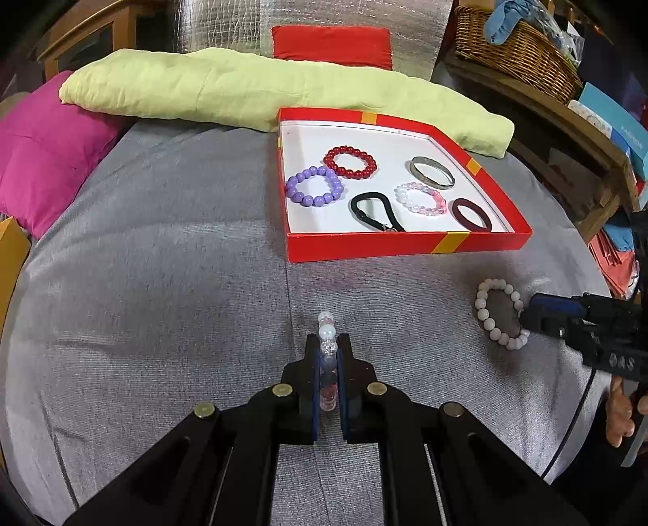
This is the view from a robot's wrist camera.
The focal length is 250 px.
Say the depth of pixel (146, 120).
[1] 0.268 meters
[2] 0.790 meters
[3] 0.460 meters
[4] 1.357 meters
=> 1
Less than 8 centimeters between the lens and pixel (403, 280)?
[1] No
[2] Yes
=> 1
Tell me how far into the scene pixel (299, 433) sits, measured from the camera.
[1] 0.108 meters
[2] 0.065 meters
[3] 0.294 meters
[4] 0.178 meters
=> 2
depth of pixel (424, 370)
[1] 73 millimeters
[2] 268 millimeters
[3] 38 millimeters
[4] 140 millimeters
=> 4
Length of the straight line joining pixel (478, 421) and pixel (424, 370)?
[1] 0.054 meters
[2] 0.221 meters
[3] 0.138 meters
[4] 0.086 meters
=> 4
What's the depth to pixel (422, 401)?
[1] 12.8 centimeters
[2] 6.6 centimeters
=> 1
